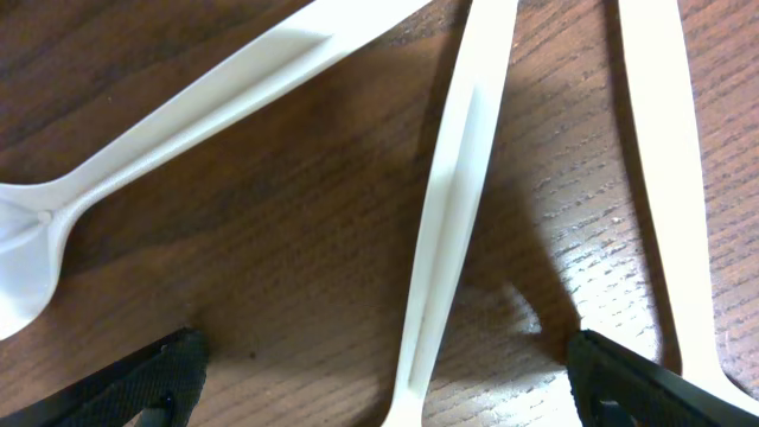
- fingertip-nearest of the utensil at pixel (652,27), the white spoon at pixel (472,102): the white spoon
